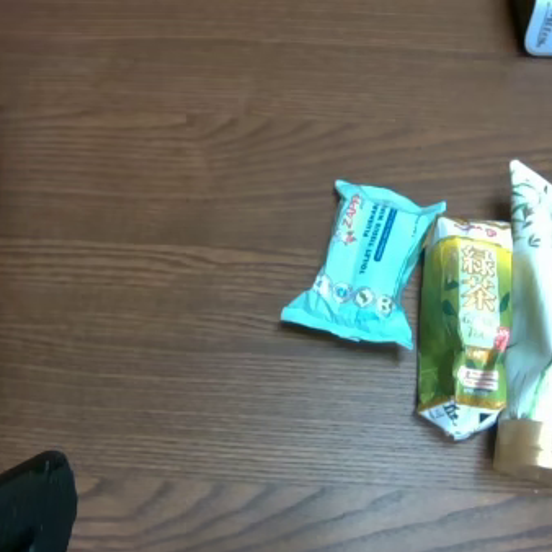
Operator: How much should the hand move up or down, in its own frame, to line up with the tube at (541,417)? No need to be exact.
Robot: 124 mm down.
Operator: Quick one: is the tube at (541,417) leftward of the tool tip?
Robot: No.
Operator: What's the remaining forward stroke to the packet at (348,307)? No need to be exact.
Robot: Roughly 234 mm.
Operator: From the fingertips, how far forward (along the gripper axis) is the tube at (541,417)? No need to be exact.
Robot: Roughly 171 mm.
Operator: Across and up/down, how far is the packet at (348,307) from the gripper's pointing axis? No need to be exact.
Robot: 2 mm to the right, then 86 mm down.
